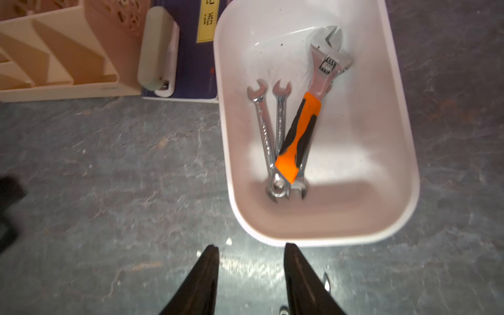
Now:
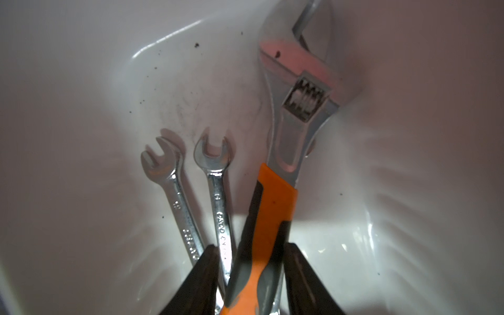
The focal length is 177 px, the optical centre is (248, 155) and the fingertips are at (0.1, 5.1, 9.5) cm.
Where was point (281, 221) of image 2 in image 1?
[312, 114]
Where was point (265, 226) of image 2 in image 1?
[304, 117]
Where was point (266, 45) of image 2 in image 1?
[314, 43]
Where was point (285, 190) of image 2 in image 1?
[316, 101]
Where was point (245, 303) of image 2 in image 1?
[289, 153]
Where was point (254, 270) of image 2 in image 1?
[296, 137]
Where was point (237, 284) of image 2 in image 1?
[287, 144]
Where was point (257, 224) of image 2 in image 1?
[300, 116]
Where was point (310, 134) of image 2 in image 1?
[329, 80]
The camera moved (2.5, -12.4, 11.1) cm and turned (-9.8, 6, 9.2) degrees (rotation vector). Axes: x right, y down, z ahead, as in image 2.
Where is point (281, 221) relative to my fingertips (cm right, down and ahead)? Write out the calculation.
In image 1: (312, 114)
Lens distortion: small
Corrected for the turn = (312, 114) rotated by (9.8, -6, -9.2) degrees = (285, 74)
Shift in y = 74 - 221 = -147 px
Pixels from centre = 74 - 155 = -81 px
Depth = (focal length * move down - pixels from centre * move ahead) / shift = (177 * (-12.4) - (-81) * 11.1) / (-147) = (-2194.8 - (-899.1)) / (-147) = -1295.7 / (-147) = 8.8 cm
Right of the camera ≈ 1.6 cm
Down from the camera ≈ 3.0 cm
From the fingertips = (right, down, depth) - fingertips = (1.6, 3.0, 8.8) - (0.1, 5.1, 9.5) = (1.5, -2.1, -0.7) cm
Is that point where the fingertips would close? no
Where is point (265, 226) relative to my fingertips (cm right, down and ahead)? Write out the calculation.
In image 1: (304, 117)
Lens distortion: small
Corrected for the turn = (304, 117) rotated by (9.8, -6, -9.2) degrees = (277, 78)
Shift in y = 78 - 226 = -148 px
Pixels from centre = 78 - 155 = -77 px
Depth = (focal length * move down - pixels from centre * move ahead) / shift = (177 * (-12.4) - (-77) * 11.1) / (-148) = (-2194.8 - (-854.7)) / (-148) = -1340.1 / (-148) = 9.1 cm
Right of the camera ≈ 0.8 cm
Down from the camera ≈ 3.4 cm
From the fingertips = (right, down, depth) - fingertips = (0.8, 3.4, 9.1) - (0.1, 5.1, 9.5) = (0.7, -1.7, -0.4) cm
Is that point where the fingertips would close? maybe
